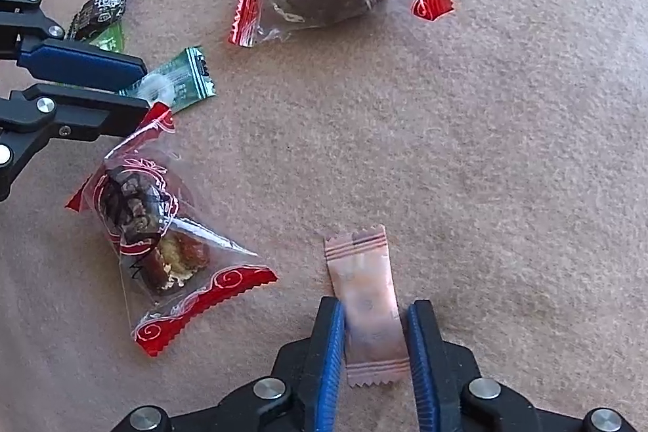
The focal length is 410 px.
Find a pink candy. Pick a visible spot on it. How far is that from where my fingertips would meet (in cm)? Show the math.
Where the fingertips would meet: pixel (373, 320), depth: about 12.9 cm
Pink candy: pixel (368, 307), depth: about 12.0 cm
Ahead = object depth - fingertip depth = 12.0 - 12.9 = -0.9 cm
Right of the fingertips: about -0.2 cm
Down from the fingertips: about -0.7 cm
Straight-line distance = sqrt(ahead^2 + right^2 + down^2) = sqrt((-0.9)^2 + (-0.2)^2 + (-0.7)^2) = 1.2 cm
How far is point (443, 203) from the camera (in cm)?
12.9
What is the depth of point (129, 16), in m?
0.161
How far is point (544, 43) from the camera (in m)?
0.139
